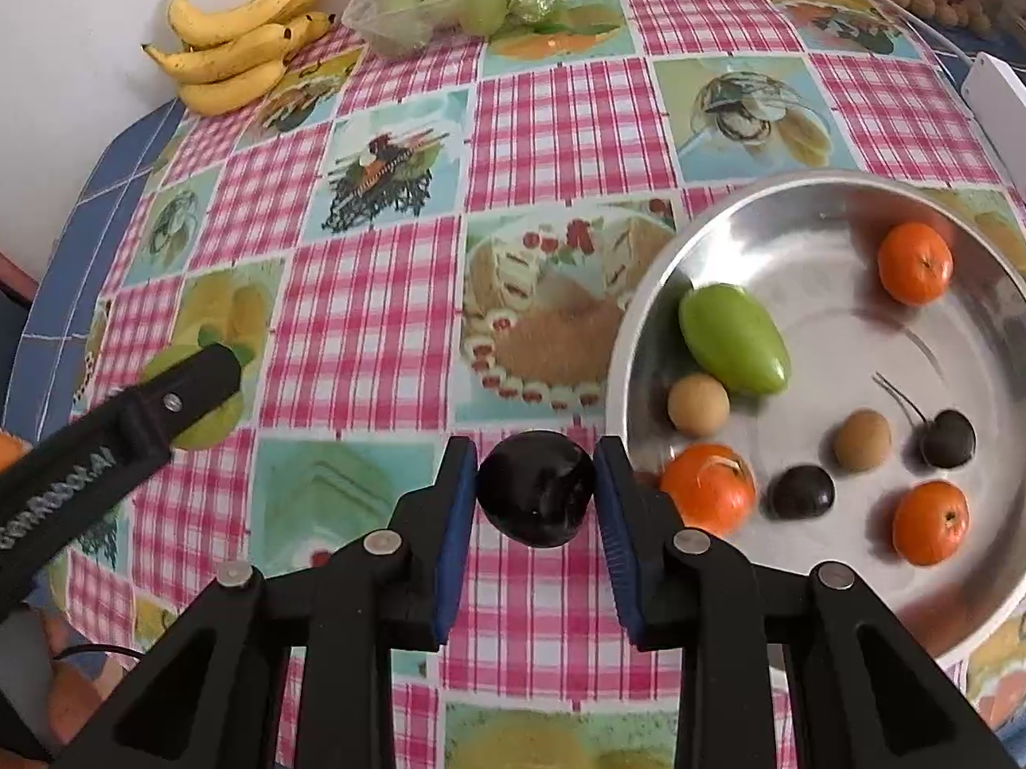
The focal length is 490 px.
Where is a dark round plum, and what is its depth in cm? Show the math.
Pixel: (536, 486)
Edges: (480, 466), (588, 506)
Size in the image = sqrt((588 - 480)**2 + (506 - 466)**2) = 115 px
Physical size ~ 2.8 cm
Depth = focal length * physical size / size in the image = 490 * 2.8 / 115 = 11.9 cm
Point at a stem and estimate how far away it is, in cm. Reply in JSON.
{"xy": [903, 396], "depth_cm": 17.5}
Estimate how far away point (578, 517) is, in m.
0.112
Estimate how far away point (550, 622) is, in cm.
17.8
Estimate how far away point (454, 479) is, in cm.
10.0
